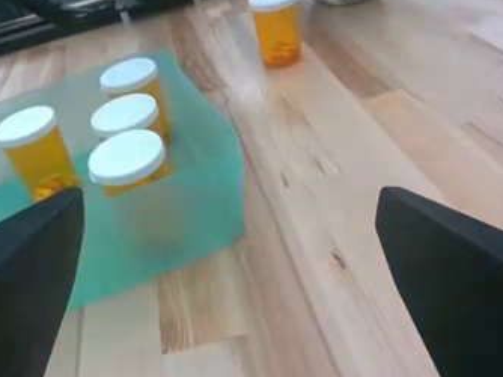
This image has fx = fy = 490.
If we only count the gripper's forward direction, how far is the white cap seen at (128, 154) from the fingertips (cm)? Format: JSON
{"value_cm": 15.3}
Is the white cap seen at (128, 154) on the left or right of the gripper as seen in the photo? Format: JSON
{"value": "left"}
